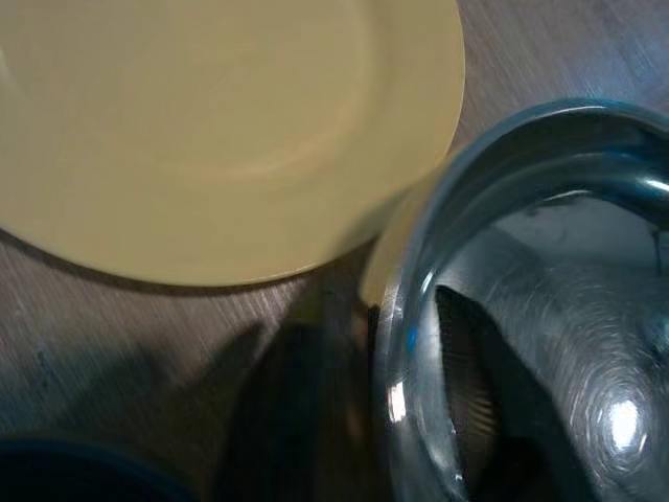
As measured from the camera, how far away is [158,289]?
123 mm

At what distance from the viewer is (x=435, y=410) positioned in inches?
4.08

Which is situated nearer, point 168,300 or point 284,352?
point 284,352

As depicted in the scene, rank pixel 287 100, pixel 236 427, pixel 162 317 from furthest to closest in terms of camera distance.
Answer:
pixel 287 100, pixel 162 317, pixel 236 427

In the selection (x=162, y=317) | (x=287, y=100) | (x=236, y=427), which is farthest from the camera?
(x=287, y=100)

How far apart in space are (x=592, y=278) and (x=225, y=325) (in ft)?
0.40

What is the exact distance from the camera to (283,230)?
0.430ft

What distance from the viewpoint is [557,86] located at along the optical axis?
0.19 m

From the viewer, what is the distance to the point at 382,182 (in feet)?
0.48

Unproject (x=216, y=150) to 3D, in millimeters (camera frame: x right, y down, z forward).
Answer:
(-40, -32, 138)

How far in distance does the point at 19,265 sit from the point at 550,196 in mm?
164

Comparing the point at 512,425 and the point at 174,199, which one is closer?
the point at 512,425

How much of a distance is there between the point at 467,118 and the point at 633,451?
124 millimetres

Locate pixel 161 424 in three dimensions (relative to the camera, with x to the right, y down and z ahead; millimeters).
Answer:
(-49, 49, 115)

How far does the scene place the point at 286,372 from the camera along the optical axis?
7.4 cm

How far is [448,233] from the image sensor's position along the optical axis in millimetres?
123

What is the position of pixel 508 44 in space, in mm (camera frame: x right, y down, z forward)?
(75, -89, 183)

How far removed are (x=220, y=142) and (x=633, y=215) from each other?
145 mm

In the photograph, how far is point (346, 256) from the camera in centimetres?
12.4

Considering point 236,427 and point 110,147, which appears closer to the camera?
point 236,427

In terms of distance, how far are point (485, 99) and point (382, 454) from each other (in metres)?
0.14

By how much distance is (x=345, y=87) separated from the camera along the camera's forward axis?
15.9 centimetres

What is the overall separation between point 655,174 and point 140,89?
17.2cm
